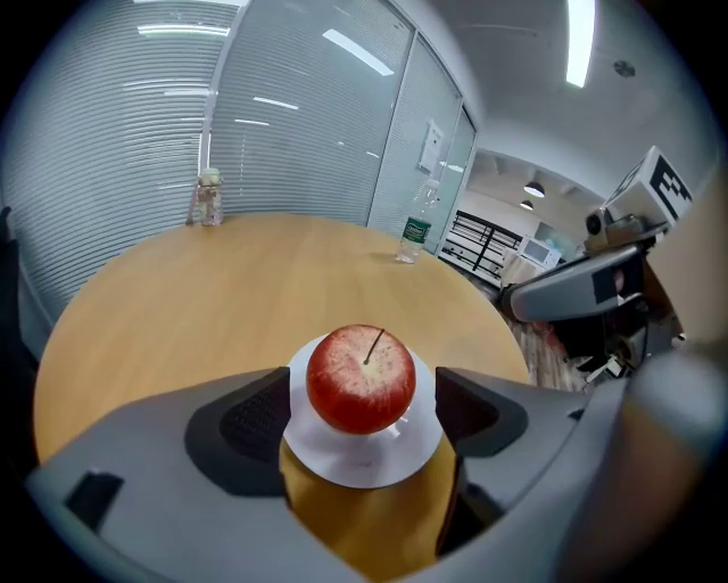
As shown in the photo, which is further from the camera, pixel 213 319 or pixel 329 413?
pixel 213 319

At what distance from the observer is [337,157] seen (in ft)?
2.789

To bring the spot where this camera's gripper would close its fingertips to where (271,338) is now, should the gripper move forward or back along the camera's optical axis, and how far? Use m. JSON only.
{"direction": "forward", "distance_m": 0.062}

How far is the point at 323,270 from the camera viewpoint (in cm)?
32.2

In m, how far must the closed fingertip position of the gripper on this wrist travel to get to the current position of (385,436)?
0.063

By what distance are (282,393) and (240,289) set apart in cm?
22.0

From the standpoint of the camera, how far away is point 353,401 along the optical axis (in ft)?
0.234

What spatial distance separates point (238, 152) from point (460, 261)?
12.169 feet

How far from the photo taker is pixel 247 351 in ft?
0.496

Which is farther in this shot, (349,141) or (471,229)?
(471,229)

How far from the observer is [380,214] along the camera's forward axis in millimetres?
1394

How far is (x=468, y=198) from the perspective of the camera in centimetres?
354.9

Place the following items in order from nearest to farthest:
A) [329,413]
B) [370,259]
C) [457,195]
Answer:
[329,413] < [370,259] < [457,195]

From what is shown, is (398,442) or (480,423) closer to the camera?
(480,423)

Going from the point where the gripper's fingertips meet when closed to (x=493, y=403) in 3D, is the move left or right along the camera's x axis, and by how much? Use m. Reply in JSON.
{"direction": "right", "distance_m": 0.035}

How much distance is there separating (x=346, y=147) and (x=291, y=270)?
982 mm

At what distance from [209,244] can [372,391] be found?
1.555 ft

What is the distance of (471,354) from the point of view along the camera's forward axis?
0.697ft

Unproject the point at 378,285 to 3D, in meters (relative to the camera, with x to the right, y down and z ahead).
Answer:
(0.024, -0.009, 0.318)

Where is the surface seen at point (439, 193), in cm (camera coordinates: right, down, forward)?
(101.0, -132.3, 204.4)

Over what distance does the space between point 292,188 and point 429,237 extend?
224.0 cm

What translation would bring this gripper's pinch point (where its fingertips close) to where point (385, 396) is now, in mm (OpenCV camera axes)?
(2, -2, -35)

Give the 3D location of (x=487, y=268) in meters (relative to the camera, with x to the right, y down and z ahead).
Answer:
(2.379, -0.432, 2.922)

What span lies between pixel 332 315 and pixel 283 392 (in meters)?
0.158

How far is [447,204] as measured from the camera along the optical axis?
2.439 m

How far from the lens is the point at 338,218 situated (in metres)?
1.097

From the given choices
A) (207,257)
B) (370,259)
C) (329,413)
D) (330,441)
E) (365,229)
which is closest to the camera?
(329,413)
